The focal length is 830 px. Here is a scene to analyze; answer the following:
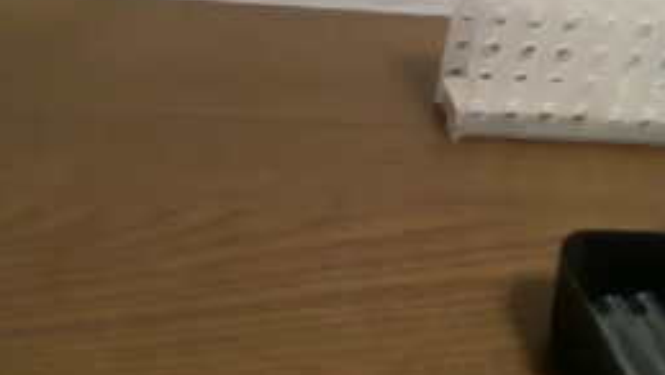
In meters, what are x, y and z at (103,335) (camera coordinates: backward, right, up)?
(-0.334, -0.091, -0.058)

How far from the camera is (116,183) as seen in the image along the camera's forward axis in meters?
0.42

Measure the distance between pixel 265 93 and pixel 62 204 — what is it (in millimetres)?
160

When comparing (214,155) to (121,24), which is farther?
(121,24)

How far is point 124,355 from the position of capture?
1.073ft

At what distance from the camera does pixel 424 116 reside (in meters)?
0.52

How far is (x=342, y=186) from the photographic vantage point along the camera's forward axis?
1.454 feet

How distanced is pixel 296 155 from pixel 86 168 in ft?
0.37

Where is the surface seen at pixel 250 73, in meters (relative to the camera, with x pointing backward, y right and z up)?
(-0.534, -0.054, 0.075)

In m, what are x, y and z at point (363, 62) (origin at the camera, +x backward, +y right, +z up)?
(-0.567, 0.021, 0.086)

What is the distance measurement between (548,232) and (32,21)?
36.3cm

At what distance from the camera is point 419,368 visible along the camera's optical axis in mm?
345

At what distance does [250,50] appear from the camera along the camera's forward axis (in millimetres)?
559

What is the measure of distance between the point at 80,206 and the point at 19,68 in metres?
0.15

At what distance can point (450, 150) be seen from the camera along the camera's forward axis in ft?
1.60

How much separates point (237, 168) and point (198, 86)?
0.09 meters

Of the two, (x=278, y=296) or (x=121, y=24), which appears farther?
(x=121, y=24)

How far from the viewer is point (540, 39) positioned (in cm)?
47.3

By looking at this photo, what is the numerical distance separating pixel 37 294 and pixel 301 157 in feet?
0.54

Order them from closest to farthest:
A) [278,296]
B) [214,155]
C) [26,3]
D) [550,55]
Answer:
[278,296]
[214,155]
[550,55]
[26,3]

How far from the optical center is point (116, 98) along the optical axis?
0.48 m

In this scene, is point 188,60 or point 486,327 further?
point 188,60

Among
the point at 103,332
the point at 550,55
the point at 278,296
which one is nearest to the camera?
the point at 103,332
